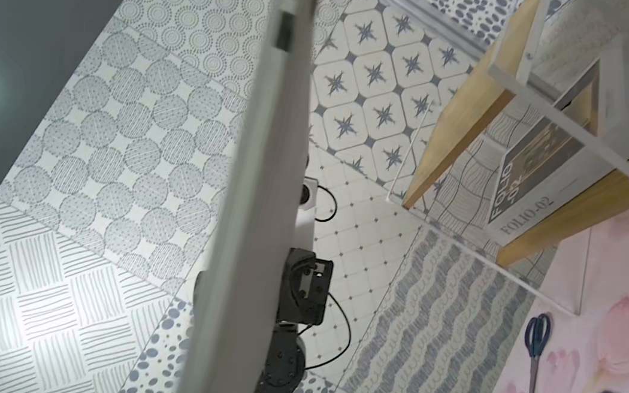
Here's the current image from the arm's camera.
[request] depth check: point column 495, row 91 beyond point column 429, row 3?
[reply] no
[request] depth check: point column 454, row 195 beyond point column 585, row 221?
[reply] yes
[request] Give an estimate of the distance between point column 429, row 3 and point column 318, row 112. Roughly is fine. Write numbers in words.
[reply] thirty centimetres
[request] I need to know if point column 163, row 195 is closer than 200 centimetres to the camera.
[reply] yes
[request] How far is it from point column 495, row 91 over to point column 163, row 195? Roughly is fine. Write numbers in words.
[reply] sixty-three centimetres
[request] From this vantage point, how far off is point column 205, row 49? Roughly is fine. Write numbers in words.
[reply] eighty-one centimetres
